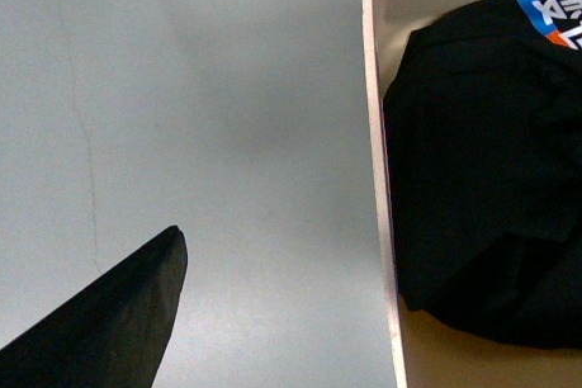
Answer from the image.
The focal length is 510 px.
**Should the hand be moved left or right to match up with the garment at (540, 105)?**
right

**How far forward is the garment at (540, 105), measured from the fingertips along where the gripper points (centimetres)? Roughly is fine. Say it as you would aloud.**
twenty-two centimetres

